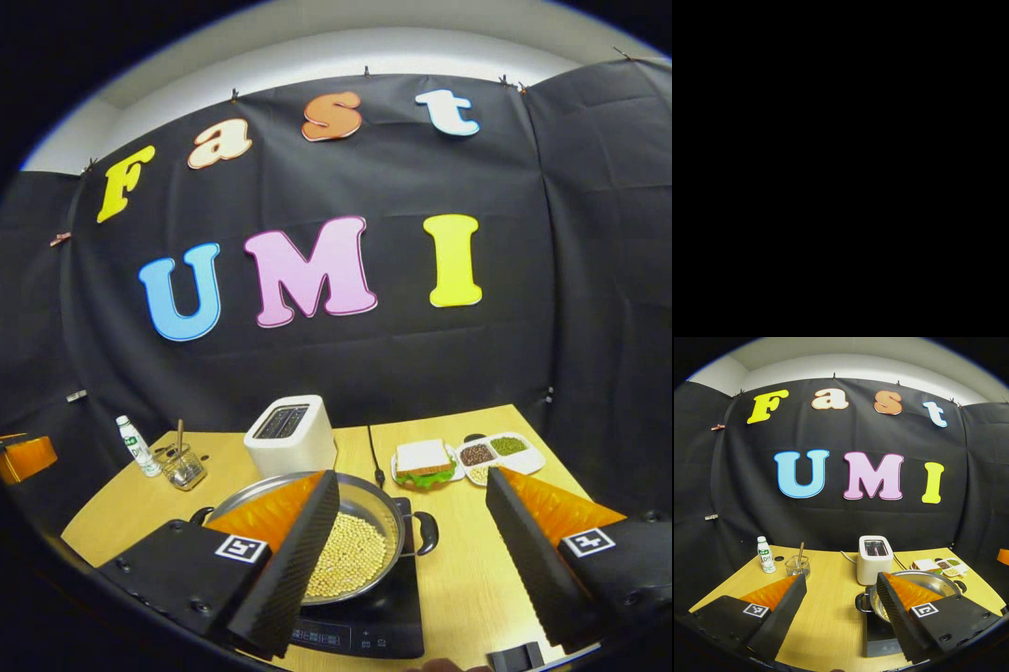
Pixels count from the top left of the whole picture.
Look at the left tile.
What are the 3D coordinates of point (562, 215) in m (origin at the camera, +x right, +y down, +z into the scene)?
(0.685, -0.458, 0.681)

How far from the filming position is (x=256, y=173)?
0.82 metres

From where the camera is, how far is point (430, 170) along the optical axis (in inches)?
30.69

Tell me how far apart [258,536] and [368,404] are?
874 mm

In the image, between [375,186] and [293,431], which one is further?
[375,186]

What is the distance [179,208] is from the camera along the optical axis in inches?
33.71

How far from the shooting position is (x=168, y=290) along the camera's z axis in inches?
35.72

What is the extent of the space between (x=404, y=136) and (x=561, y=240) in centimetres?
65.1

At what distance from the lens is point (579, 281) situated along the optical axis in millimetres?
671

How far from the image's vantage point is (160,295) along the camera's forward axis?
35.92 inches

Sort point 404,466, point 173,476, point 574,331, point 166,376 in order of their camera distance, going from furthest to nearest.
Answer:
1. point 166,376
2. point 574,331
3. point 173,476
4. point 404,466

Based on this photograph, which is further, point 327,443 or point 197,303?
point 197,303

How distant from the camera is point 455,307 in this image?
2.804 feet

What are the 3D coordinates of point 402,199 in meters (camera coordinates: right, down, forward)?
(0.178, -0.467, 0.809)

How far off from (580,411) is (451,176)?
979 mm

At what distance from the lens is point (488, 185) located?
76.7cm

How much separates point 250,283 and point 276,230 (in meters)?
0.19
